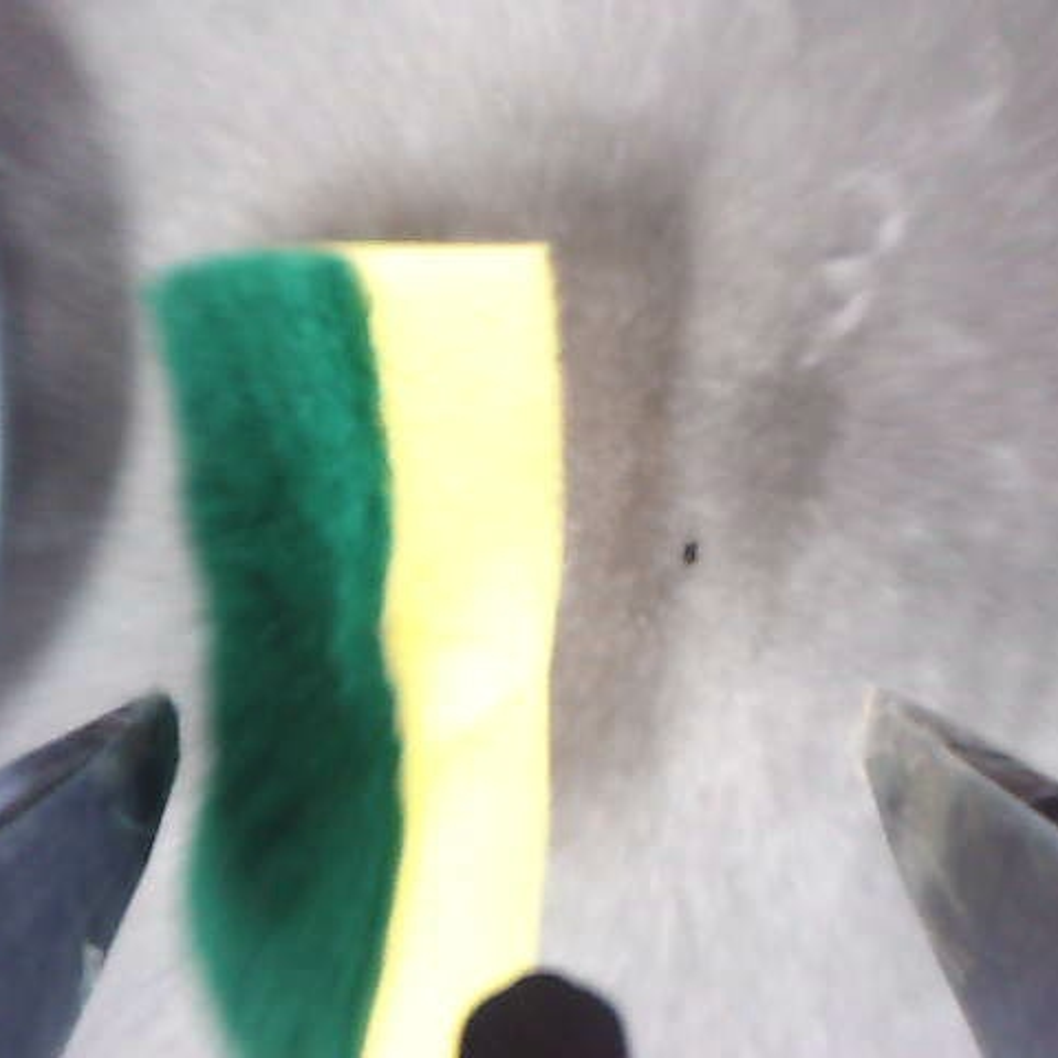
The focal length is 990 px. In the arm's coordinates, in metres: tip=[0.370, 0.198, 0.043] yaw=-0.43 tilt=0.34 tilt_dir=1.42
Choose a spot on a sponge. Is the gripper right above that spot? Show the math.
Sponge: at (380, 730)
Spot straight below the gripper: (532, 701)
Gap right in the image ≈ -0.022 m
Gap up in the image ≈ -0.005 m
Image right, in the arm's axes = (cos(yaw), sin(yaw)) = (cos(-0.43), sin(-0.43)) = (0.909, -0.417)
Image up, in the arm's axes = (-sin(yaw), cos(yaw)) = (0.417, 0.909)
Move = gap right × image right + gap up × image up = -0.022 × (0.909, -0.417) + (-0.005) × (0.417, 0.909) = (-0.022, 0.005) m
Target = tip + move = (0.370, 0.198) + (-0.022, 0.005) = (0.348, 0.203) m
Length of the move = √((-0.022)² + 0.005²) = 0.023 m
Lined up (within 0.02 m)? 0.023 ≥ 0.02, so no
